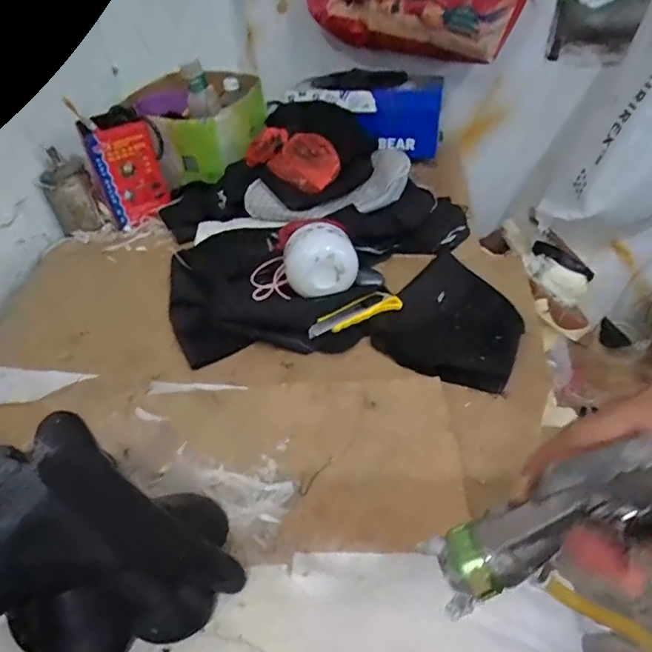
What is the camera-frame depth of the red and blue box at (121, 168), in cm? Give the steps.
Opposite edges: (98, 129), (131, 228)
Real size across the line of sight ≈ 20.0 cm
Size in pixels = sqrt((131 - 98)^2 + (228 - 129)^2) = 104 px
Focal length ≈ 530 px
Distance from the camera = focal length * real size / size in pixels = 530 * 20.0 / 104 = 101.9 cm
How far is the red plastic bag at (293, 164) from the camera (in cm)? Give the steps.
Opposite edges: (255, 137), (337, 176)
Real size across the line of sight ≈ 17.0 cm
Size in pixels = sqrt((337 - 255)^2 + (176 - 137)^2) = 91 px
Distance from the camera = focal length * real size / size in pixels = 530 * 17.0 / 91 = 99.0 cm
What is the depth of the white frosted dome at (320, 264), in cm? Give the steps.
Opposite edges: (320, 221), (320, 297)
Real size across the line of sight ≈ 11.4 cm
Size in pixels = 297 - 221 = 76 px
Distance from the camera = focal length * real size / size in pixels = 530 * 11.4 / 76 = 79.5 cm
